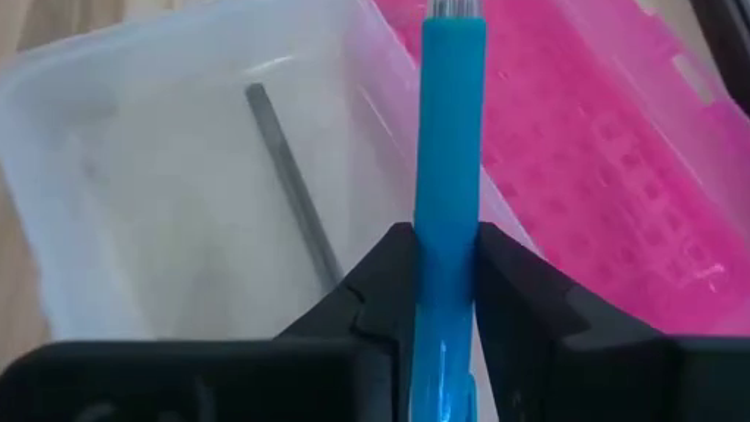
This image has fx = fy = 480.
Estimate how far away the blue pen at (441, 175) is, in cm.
9.4
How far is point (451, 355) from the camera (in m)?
0.09
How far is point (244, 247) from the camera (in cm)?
17.3
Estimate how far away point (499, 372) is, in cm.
7.8
